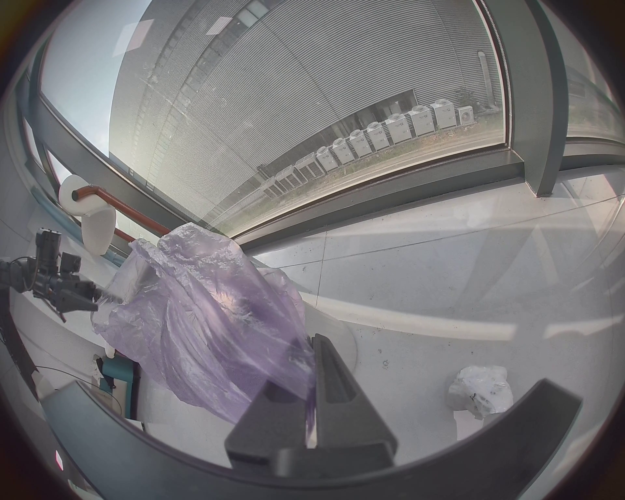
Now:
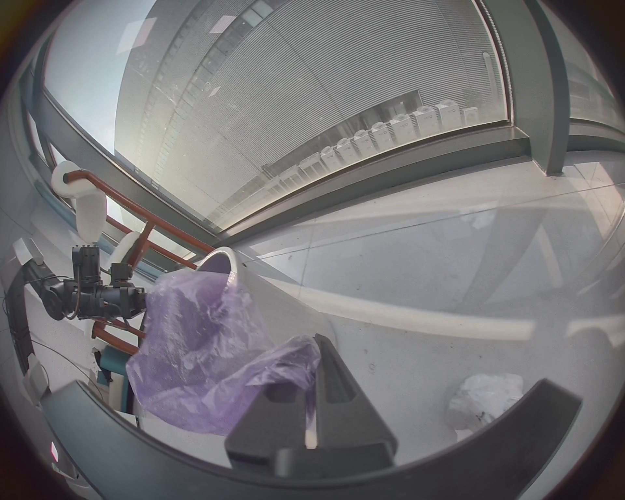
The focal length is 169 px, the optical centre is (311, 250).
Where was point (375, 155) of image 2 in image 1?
[379, 174]
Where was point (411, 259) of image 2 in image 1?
[415, 273]
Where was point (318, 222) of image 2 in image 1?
[329, 236]
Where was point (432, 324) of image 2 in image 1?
[433, 327]
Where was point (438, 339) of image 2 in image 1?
[438, 339]
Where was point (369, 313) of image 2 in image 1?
[381, 319]
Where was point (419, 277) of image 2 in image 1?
[422, 288]
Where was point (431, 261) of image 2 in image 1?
[432, 275]
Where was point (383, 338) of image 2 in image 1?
[394, 339]
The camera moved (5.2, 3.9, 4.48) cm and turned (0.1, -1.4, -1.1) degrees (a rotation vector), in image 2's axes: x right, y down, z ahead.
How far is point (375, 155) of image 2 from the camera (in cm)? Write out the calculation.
In image 1: (379, 174)
Lens distortion: too large to triangulate
Depth ≈ 40.5 cm
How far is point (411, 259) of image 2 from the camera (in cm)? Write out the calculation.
In image 1: (415, 273)
Lens distortion: too large to triangulate
Depth ≈ 28.5 cm
